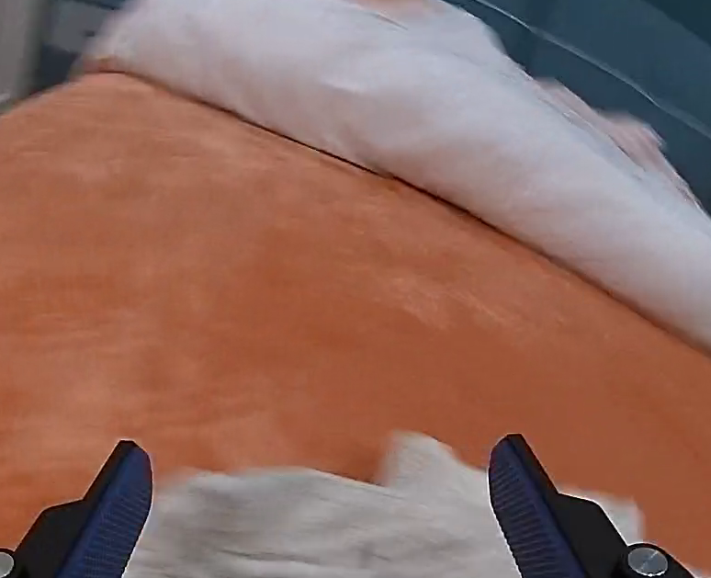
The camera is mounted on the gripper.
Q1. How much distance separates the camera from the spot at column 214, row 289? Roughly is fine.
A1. Around 47 cm.

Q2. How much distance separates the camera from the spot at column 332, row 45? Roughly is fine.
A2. Around 81 cm.

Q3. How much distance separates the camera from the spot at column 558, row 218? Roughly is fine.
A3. Around 81 cm.

